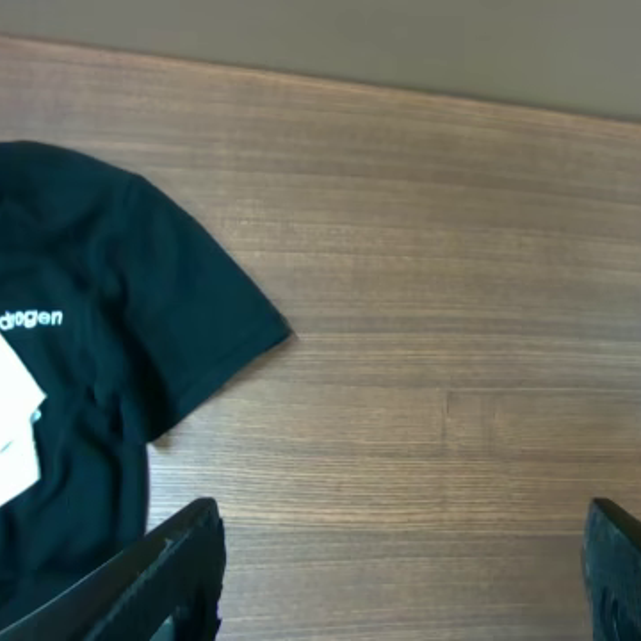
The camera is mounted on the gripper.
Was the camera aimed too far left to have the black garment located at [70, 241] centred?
no
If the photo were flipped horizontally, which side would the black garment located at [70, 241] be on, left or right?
right
